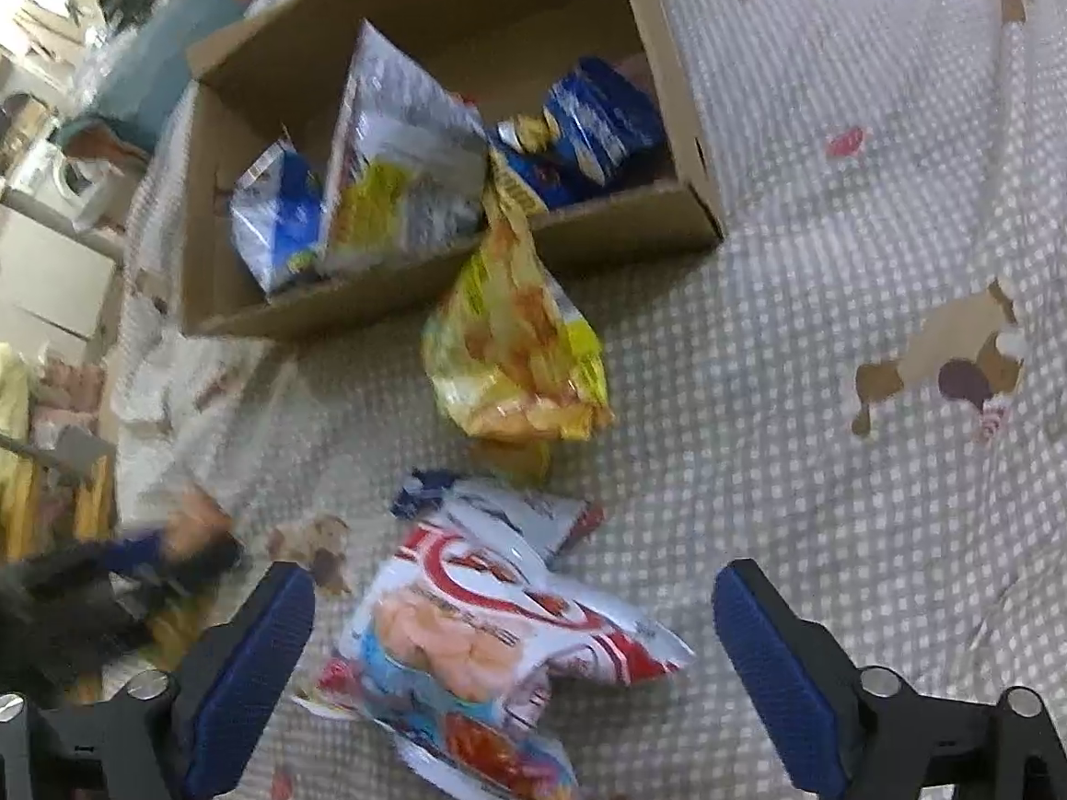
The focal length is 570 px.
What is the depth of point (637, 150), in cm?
22.4
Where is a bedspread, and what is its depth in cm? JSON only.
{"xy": [962, 377], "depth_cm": 14.6}
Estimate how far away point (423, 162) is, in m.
0.207
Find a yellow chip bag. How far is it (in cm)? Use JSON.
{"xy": [513, 361], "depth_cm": 19.1}
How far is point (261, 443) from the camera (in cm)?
33.4
